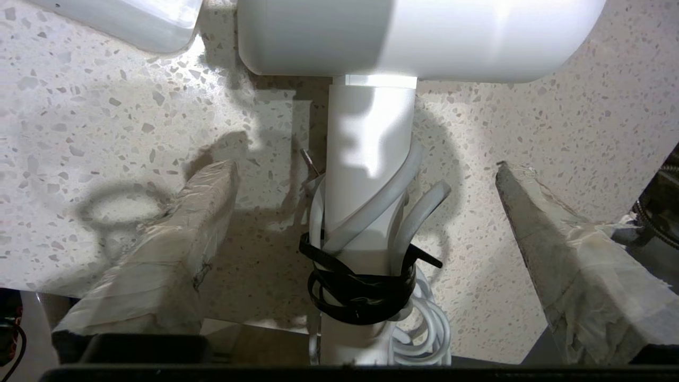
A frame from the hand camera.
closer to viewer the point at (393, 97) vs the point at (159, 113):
The point at (393, 97)
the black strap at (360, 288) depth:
135 mm
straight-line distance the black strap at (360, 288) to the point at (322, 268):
17 mm
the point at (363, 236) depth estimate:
135 mm
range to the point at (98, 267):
164 mm
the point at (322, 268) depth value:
136 mm
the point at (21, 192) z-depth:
143 mm
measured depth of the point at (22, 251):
150 mm
